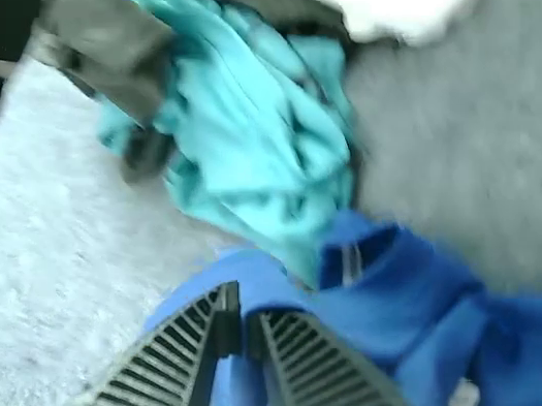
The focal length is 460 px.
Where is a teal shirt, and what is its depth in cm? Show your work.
Pixel: (255, 110)
Edges: (187, 214), (257, 16)
Apparent span = √((257 - 187)² + (214 - 16)²) = 210 px
True span ≈ 13.5 cm
Depth = focal length × true span / apparent span = 460 × 13.5 / 210 = 29.6 cm
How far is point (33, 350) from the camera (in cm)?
34.1
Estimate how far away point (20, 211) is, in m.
0.389
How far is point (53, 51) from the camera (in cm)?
28.3
